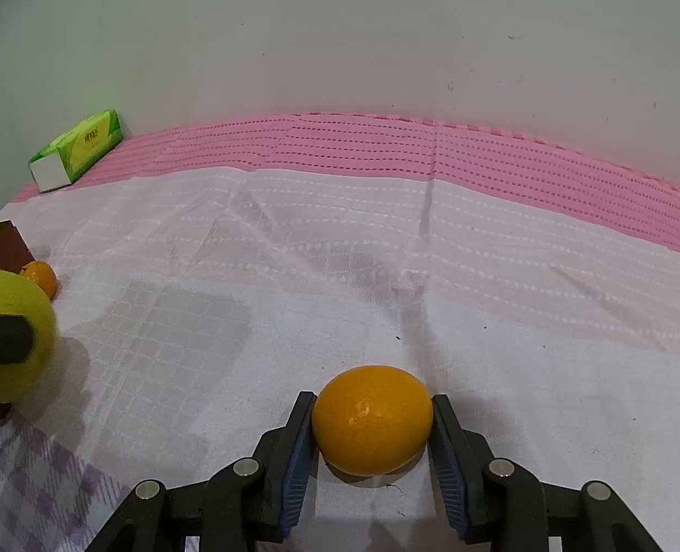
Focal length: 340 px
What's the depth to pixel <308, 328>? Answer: Approximately 15.0 centimeters.
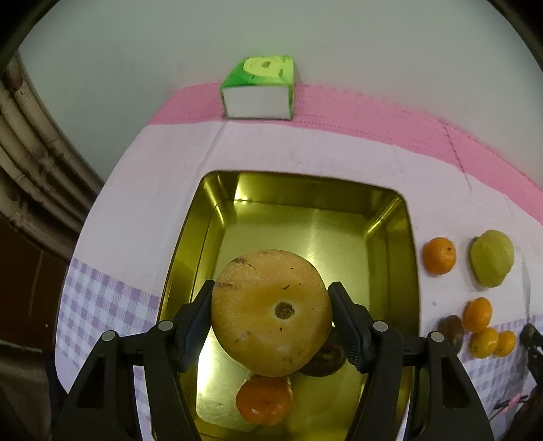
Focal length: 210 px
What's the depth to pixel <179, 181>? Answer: Approximately 22.4 centimeters.
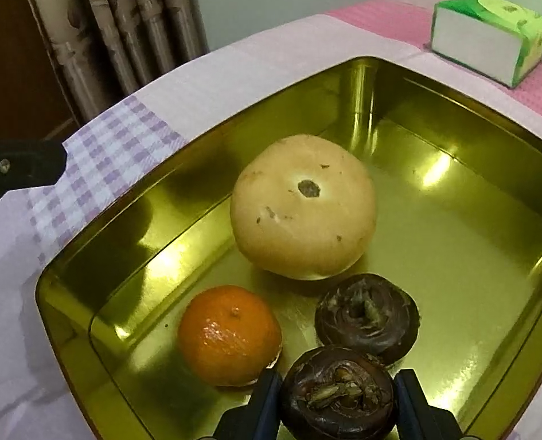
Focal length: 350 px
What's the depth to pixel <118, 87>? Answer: Approximately 94.8 centimeters.
